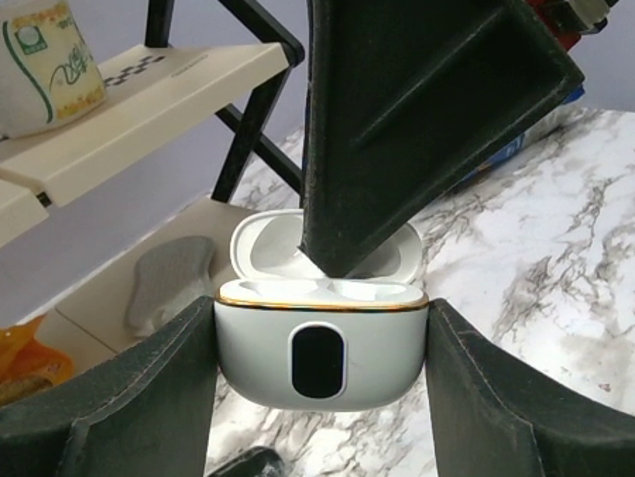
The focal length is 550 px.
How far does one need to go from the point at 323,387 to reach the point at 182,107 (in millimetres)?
339

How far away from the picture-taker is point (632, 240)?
1.628 feet

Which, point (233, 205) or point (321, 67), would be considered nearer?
point (321, 67)

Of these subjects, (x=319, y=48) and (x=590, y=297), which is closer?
(x=319, y=48)

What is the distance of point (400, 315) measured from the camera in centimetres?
12.8

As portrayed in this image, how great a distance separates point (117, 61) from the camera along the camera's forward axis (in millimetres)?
613

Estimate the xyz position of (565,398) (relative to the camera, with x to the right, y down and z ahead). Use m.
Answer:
(0.038, 0.024, 0.081)

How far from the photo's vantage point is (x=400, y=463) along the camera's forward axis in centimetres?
38.9

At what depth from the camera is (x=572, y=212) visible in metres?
0.56

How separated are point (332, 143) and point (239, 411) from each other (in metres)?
0.38

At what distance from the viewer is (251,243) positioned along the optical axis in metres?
0.15

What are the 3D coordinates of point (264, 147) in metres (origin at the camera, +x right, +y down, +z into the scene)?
(-0.058, -0.101, 0.623)

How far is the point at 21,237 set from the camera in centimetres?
67.2

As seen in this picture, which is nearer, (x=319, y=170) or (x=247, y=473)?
(x=319, y=170)

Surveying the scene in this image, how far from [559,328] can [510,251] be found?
110 mm

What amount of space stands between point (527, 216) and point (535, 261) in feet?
0.24

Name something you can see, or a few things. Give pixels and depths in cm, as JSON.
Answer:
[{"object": "open white charging case", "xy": [263, 354], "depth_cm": 13.2}, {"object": "shelf rack", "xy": [120, 98], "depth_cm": 50.9}]

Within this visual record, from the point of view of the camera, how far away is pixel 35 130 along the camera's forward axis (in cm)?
47.6
